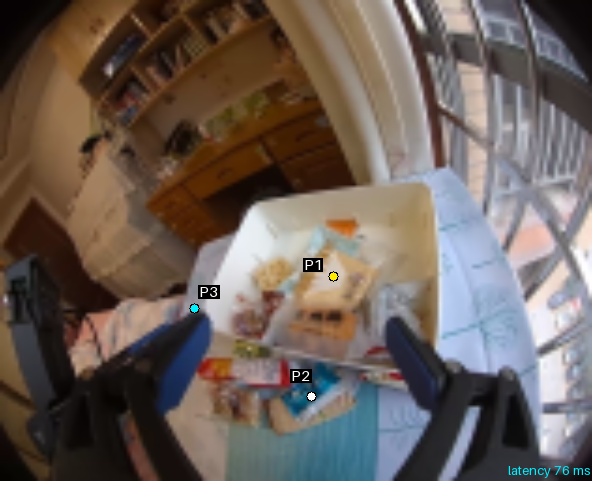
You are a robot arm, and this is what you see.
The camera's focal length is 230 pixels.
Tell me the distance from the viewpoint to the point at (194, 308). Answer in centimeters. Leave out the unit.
47.6
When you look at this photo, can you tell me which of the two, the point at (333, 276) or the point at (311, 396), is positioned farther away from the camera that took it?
point at (333, 276)
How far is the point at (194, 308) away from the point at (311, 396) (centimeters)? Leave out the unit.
35.2
